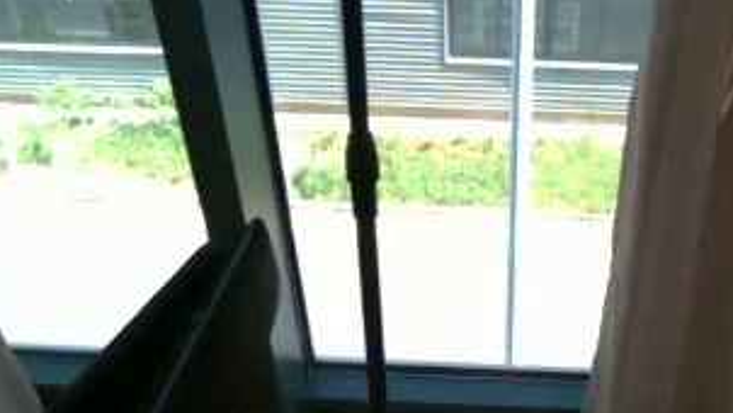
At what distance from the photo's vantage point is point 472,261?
149.5 cm

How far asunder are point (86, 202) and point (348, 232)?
470 millimetres

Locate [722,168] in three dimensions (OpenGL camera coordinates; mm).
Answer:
(480, 55, -1021)

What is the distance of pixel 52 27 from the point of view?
1.36m

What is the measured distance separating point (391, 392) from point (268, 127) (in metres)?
0.58

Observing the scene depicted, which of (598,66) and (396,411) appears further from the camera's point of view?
(396,411)

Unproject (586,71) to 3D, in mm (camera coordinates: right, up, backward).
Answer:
(346, 214, -1236)

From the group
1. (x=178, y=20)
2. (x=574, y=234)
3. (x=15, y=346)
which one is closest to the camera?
(x=178, y=20)

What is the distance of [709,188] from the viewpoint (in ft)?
3.42

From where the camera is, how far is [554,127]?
4.272 ft

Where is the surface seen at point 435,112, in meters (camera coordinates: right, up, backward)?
(0.119, 0.155, -1.343)

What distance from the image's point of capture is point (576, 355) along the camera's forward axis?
1566mm

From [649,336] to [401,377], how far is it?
2.053 feet

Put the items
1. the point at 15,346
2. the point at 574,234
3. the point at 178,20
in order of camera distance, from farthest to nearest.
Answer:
the point at 15,346 > the point at 574,234 > the point at 178,20

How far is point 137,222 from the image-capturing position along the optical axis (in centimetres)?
155.4

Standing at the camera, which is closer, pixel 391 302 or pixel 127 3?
pixel 127 3

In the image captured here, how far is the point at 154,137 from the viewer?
1.44 meters

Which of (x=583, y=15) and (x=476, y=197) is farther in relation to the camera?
(x=476, y=197)

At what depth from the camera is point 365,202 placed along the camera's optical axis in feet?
2.73

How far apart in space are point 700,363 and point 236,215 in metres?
0.77

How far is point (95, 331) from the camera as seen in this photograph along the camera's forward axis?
1.74 metres

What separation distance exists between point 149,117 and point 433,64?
0.48 m

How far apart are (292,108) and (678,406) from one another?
83.1 cm
